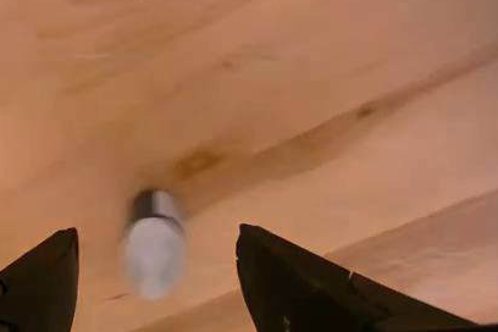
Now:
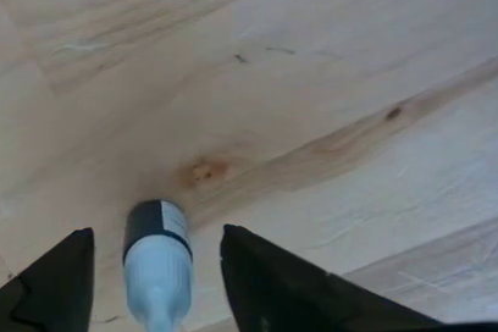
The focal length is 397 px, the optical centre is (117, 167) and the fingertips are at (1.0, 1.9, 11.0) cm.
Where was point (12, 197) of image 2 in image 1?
[29, 188]
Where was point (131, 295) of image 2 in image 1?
[132, 275]
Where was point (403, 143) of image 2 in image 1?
[376, 138]
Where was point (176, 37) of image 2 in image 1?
[174, 48]
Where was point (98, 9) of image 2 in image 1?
[106, 24]
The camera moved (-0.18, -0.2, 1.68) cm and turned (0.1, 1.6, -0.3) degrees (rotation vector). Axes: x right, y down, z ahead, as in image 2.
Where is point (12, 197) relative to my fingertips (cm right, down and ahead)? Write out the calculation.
Match in image 1: (29, 188)
Lens distortion: small, but the point shifts too little to triangulate reliably
Estimated depth ≈ 12.4 cm
Right of the camera = (x − centre x) × depth / focal length = (12 − 117) × 12.4 / 397 = -3.3 cm
Down from the camera = (y − centre y) × depth / focal length = (197 − 167) × 12.4 / 397 = 0.9 cm
From the fingertips = (right, down, depth) − fingertips = (-3.3, 0.9, 12.4) − (1.0, 1.9, 11.0) = (-4.3, -1.0, 1.4) cm
Between the fingers? no
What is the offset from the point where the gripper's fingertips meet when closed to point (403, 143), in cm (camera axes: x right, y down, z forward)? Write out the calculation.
Match in image 1: (376, 138)
Lens distortion: small
Without the rotation = (376, 138) rotated by (-0.1, -1.6, 0.3) degrees = (361, 141)
Parallax in x = 361 − 403 = -42 px
Pixels from centre = 361 − 117 = 244 px
Depth = (focal length × move right − pixels from centre × move ahead) / parallax = (397 × (-0.18) − 244 × 1.68) / (-42) = (-71.46 − 409.92) / (-42) = -481.38 / (-42) = 11.5 cm
Right of the camera = (x − centre x) × depth / focal length = (403 − 117) × 11.5 / 397 = 8.3 cm
Down from the camera = (y − centre y) × depth / focal length = (143 − 167) × 11.5 / 397 = -0.7 cm
From the fingertips = (right, down, depth) − fingertips = (8.3, -0.7, 11.5) − (1.0, 1.9, 11.0) = (7.3, -2.6, 0.5) cm
Between the fingers? no
